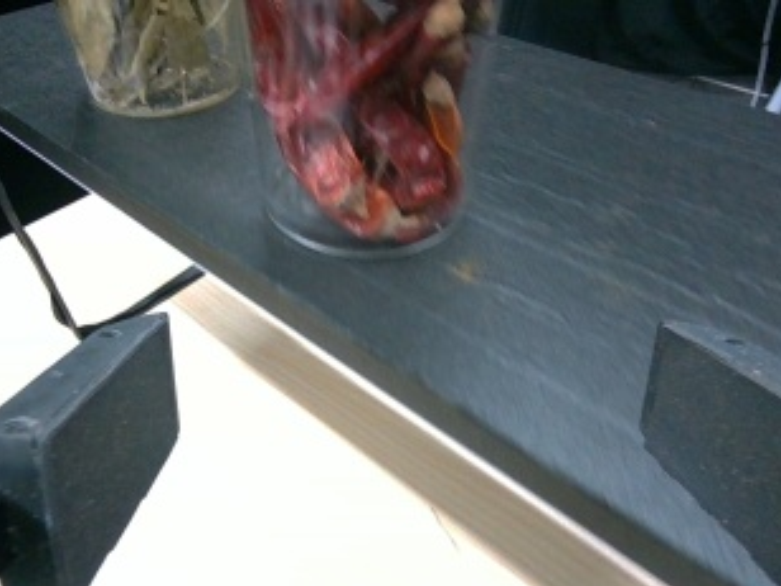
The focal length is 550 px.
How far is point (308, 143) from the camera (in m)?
0.140
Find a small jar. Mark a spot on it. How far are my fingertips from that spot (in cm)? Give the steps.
Where the fingertips would meet: pixel (402, 336), depth ≈ 11.2 cm
Small jar: pixel (361, 62), depth ≈ 12.3 cm
Forward = object depth − fingertip depth = 12.3 − 11.2 = 1.1 cm
Right of the fingertips ≈ -0.8 cm
Down from the fingertips ≈ -6.1 cm
Distance = √(forward² + right² + down²) = √(1.1² + (-0.8)² + (-6.1)²) = 6.2 cm
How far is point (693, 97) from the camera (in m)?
0.226
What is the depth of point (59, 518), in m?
0.061
